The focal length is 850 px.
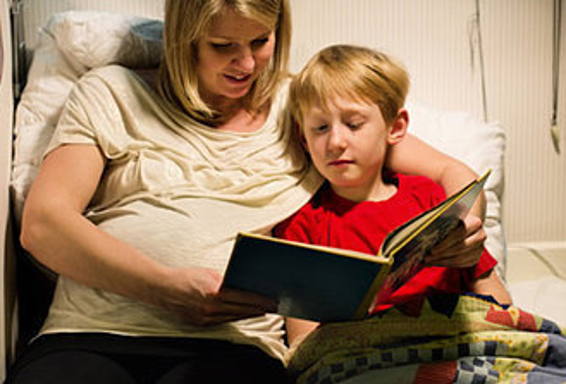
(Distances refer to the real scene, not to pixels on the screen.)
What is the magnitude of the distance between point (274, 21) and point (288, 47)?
0.51ft

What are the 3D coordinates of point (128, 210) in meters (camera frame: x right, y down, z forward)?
(-0.29, 0.03, 1.61)

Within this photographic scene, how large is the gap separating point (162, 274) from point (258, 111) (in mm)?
506

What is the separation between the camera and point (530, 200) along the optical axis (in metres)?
2.32

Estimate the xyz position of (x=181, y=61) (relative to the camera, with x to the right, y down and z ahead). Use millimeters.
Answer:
(-200, -258, 1684)

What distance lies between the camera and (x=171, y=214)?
1.58 meters

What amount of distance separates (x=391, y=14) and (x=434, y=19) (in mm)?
116

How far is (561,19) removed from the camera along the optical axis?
224cm

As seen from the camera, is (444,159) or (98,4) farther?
(98,4)

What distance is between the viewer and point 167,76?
1.76 meters

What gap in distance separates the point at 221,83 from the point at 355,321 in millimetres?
556

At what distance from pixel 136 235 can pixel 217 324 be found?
220 millimetres

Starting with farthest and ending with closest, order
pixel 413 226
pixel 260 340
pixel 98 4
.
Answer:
pixel 98 4
pixel 260 340
pixel 413 226

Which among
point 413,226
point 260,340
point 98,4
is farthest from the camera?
point 98,4

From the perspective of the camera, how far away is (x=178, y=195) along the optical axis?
5.32 feet

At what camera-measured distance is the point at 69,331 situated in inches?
59.5

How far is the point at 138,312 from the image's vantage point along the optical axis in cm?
150

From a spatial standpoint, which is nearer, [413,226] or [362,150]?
[413,226]

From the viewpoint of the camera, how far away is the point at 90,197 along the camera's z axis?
1.59 metres

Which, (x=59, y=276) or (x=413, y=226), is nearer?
(x=413, y=226)

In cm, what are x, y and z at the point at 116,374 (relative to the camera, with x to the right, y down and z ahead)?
(-27, 30, 141)

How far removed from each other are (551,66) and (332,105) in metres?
0.93

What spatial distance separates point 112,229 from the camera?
1.57 metres
